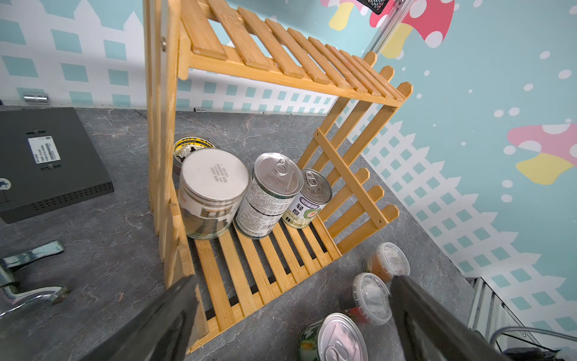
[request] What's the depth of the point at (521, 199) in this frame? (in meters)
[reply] 0.52
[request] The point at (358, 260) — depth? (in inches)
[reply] 17
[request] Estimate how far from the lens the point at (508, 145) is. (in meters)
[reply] 0.52
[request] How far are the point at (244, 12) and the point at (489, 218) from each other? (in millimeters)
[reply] 764
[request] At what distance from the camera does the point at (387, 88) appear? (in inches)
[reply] 11
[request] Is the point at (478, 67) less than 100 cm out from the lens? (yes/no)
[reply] yes
